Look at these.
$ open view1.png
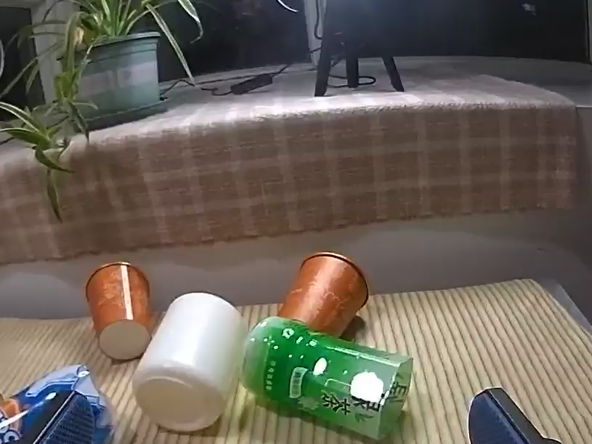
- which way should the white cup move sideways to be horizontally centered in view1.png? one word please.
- Right
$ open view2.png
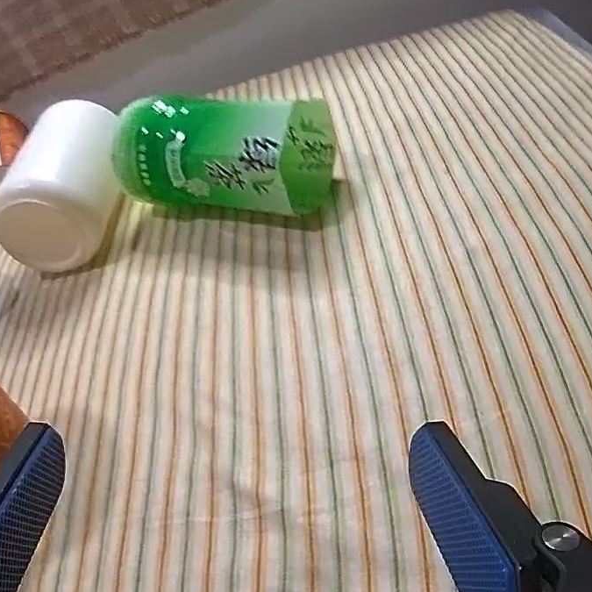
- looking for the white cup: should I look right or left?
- Left
